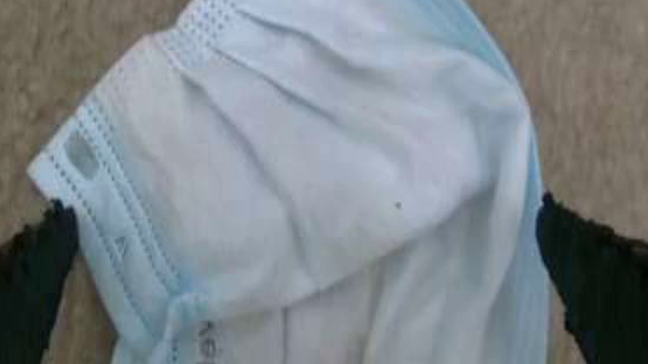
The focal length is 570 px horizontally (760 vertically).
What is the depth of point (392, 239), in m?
0.130
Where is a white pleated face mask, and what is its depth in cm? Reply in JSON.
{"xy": [300, 176], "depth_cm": 13.0}
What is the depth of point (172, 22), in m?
0.128
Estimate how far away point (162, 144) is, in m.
0.125
